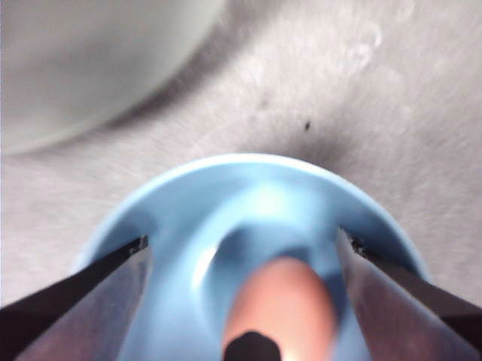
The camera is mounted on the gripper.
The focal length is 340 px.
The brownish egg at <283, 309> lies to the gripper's right.
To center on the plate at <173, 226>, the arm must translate left.
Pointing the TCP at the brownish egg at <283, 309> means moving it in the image down.
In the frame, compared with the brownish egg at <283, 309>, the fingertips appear higher.
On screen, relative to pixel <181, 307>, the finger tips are higher.
